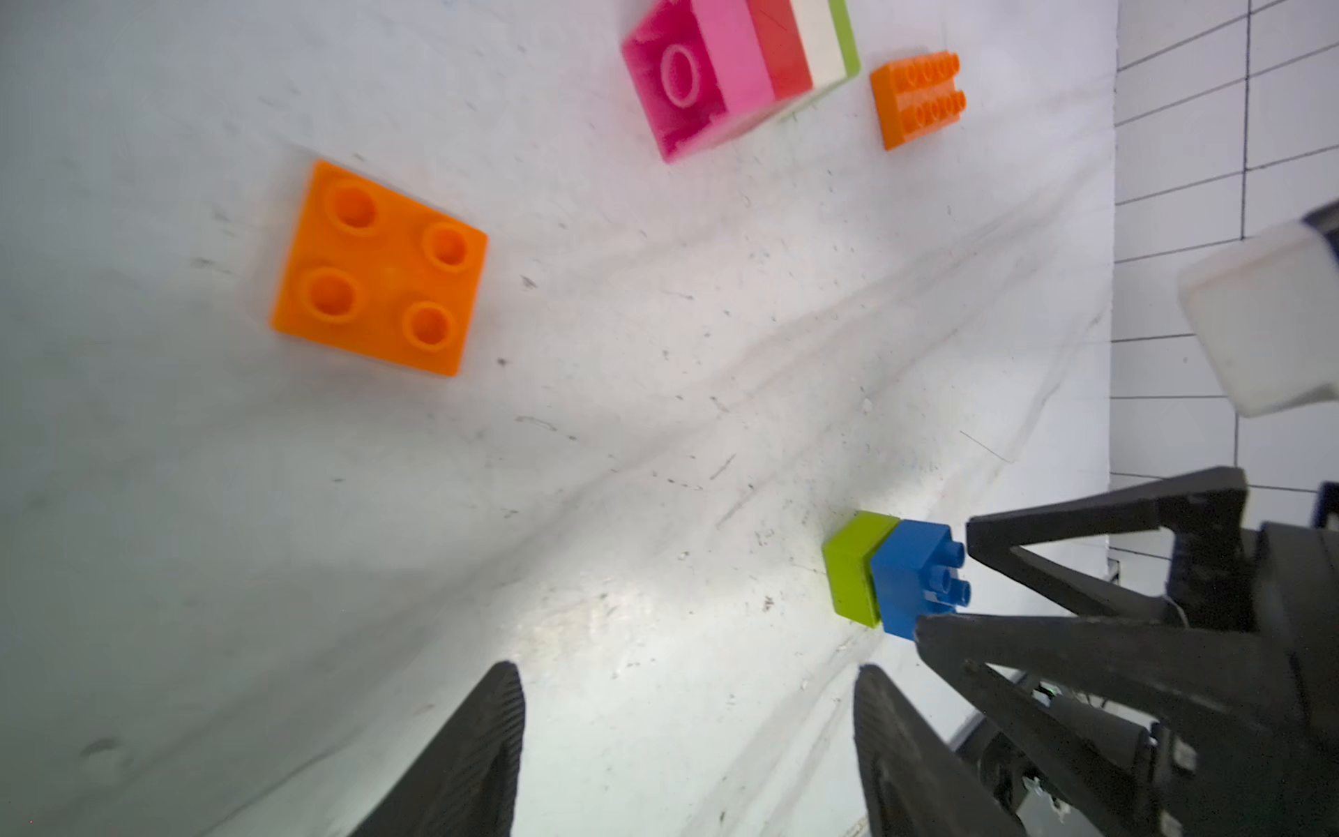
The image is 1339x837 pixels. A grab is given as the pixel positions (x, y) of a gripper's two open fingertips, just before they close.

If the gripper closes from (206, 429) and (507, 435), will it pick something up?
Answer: No

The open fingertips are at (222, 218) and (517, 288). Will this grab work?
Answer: Yes

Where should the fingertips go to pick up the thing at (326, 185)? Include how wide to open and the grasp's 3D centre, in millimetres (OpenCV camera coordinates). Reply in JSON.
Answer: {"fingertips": [[208, 220], [515, 327]], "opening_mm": 54, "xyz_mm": [-64, -27, 98]}

